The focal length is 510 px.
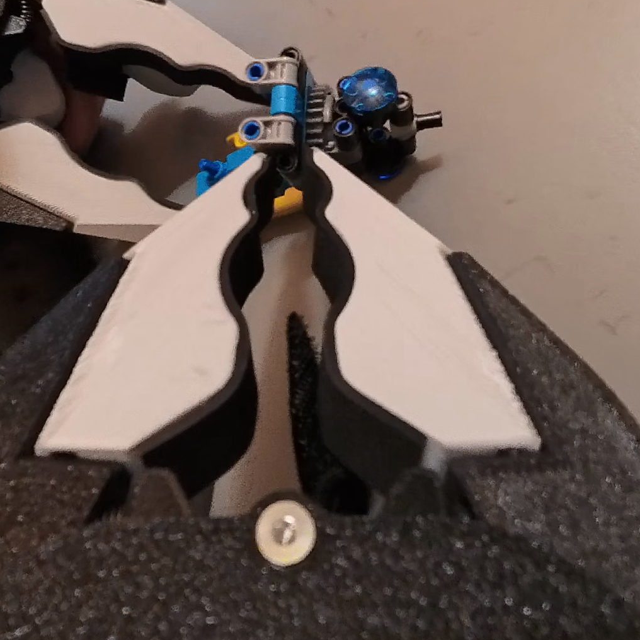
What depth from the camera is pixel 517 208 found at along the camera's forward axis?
15.1cm

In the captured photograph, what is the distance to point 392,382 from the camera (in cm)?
7.6

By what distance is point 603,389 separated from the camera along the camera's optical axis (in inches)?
3.01

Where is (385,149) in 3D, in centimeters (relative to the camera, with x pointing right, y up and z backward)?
(2.1, 5.6, -15.4)

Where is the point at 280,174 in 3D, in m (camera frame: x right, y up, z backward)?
(-0.012, 0.044, -0.142)

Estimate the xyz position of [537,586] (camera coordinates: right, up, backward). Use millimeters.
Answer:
(20, -23, -56)

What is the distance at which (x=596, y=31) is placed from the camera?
14.3cm

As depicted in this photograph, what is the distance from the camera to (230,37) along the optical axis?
21.8 centimetres

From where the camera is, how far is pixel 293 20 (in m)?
0.200

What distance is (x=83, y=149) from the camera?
0.697 feet

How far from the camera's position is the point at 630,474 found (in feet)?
0.223

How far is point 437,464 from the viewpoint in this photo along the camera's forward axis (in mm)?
69
